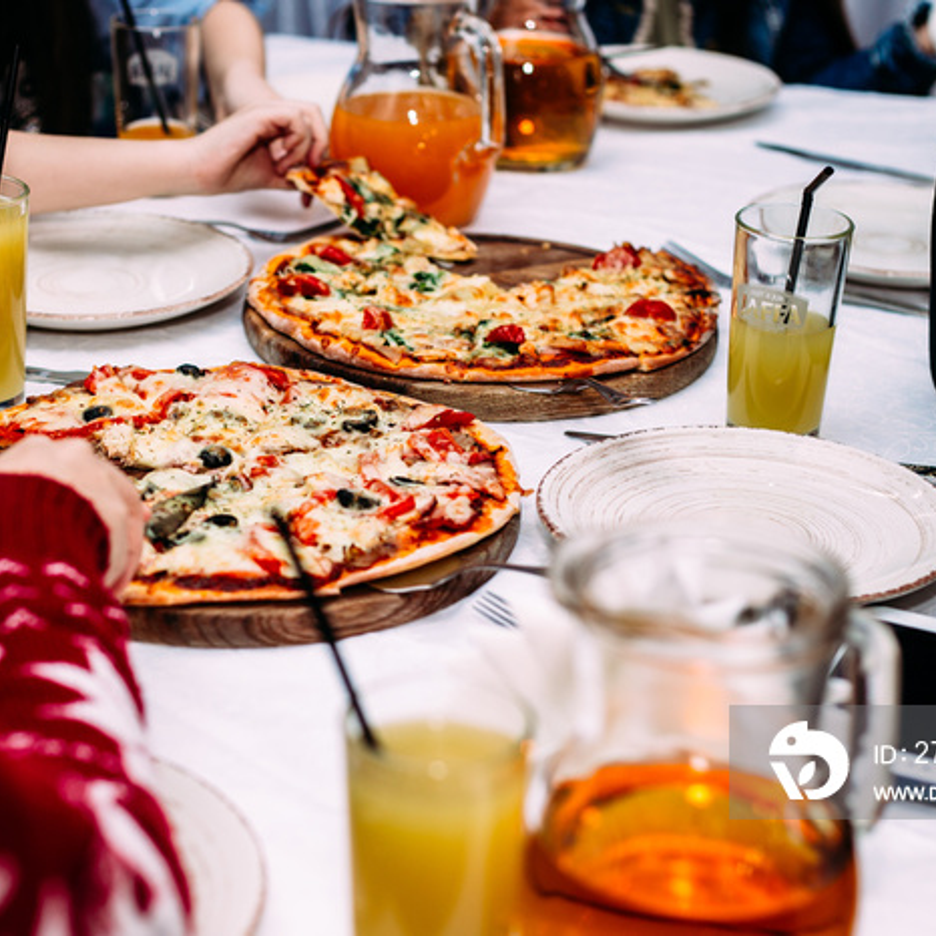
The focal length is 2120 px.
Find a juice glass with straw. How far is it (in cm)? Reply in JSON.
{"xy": [784, 314], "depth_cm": 133.4}
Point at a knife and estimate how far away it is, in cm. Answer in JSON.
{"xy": [924, 471], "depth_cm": 130.5}
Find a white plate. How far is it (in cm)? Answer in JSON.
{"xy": [764, 495], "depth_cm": 125.7}
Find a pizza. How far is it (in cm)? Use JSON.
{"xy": [272, 471], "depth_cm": 125.8}
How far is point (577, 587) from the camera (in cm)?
85.9
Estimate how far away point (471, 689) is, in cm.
87.1
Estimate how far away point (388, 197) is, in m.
1.67
